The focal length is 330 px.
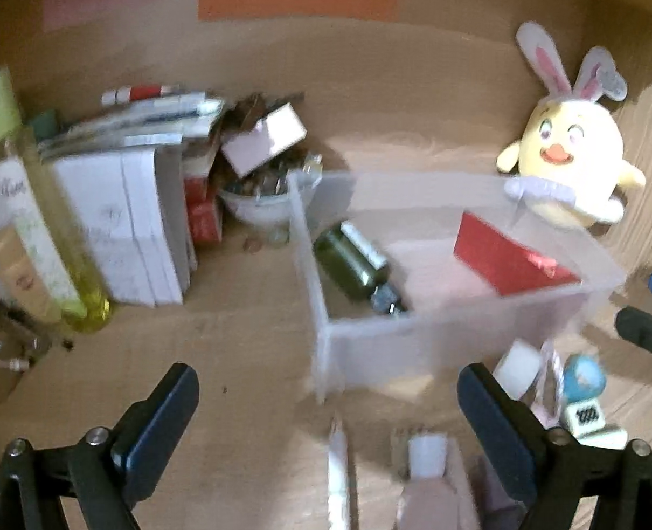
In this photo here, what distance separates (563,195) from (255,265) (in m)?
0.345

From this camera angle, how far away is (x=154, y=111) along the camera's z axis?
216mm

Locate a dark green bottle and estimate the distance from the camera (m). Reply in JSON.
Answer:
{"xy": [356, 265], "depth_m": 0.235}

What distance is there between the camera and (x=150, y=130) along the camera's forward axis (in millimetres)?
199

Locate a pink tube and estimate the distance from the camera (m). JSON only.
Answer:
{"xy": [423, 519], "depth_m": 0.127}

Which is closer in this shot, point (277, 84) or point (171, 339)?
point (171, 339)

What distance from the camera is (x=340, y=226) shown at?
0.245 meters

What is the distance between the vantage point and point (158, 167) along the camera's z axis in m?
0.189

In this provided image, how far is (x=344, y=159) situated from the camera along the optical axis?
39.0 centimetres

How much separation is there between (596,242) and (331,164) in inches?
12.00

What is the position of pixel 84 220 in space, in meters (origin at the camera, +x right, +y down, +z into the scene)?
(-0.178, -0.034, 0.195)

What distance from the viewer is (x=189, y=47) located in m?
0.262

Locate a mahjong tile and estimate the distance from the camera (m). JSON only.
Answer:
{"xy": [587, 417], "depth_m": 0.163}

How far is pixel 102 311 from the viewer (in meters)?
0.233

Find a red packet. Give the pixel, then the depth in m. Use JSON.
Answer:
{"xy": [506, 261], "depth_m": 0.252}

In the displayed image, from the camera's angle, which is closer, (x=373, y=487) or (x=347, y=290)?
(x=373, y=487)

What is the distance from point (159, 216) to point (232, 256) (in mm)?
110

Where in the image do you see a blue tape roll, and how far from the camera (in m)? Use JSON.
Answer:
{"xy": [583, 378], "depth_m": 0.189}

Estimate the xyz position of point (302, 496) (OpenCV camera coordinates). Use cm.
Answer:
(-1.4, 13.0, 15.4)

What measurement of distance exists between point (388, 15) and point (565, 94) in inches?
10.03

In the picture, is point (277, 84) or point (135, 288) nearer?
point (135, 288)

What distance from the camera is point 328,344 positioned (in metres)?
0.154

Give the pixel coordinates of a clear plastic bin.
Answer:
(436,351)
